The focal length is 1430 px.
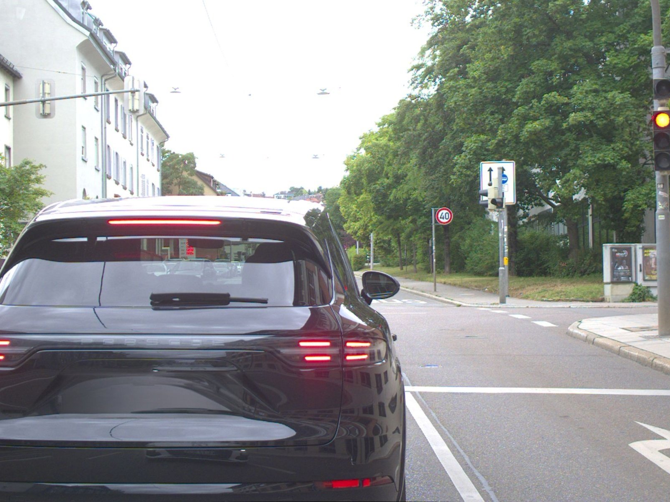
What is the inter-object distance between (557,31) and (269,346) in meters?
39.6

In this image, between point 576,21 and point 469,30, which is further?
point 469,30

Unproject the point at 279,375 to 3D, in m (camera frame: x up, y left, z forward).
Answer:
(-0.46, 0.21, 5.39)

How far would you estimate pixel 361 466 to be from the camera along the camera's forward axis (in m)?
5.41

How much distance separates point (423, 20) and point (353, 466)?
4996cm

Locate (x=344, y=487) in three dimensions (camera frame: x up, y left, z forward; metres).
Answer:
(-0.87, -0.03, 5.33)

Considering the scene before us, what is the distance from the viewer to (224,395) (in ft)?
17.4

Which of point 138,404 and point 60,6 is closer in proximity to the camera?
point 138,404

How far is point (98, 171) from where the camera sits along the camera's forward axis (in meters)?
70.6

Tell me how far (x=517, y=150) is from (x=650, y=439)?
108 ft

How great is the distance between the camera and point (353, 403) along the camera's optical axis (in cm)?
540

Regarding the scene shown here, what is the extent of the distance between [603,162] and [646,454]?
1208 inches

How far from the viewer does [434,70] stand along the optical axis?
52.8 metres

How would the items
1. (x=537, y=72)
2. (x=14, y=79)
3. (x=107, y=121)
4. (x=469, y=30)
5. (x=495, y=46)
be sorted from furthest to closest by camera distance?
(x=107, y=121) > (x=14, y=79) > (x=469, y=30) > (x=495, y=46) > (x=537, y=72)

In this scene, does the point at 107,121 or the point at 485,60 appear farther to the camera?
the point at 107,121

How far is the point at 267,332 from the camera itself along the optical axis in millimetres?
5330

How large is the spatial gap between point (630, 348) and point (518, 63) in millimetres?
26284

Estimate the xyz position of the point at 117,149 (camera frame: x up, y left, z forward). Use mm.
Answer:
(5459, 11748, 77389)

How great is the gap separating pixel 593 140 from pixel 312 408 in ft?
125

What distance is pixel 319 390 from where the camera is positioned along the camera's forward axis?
17.5ft

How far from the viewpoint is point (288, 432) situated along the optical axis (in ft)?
17.6

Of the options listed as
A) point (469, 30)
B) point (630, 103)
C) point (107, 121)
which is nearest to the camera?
point (630, 103)

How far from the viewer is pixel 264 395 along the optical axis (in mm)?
5222
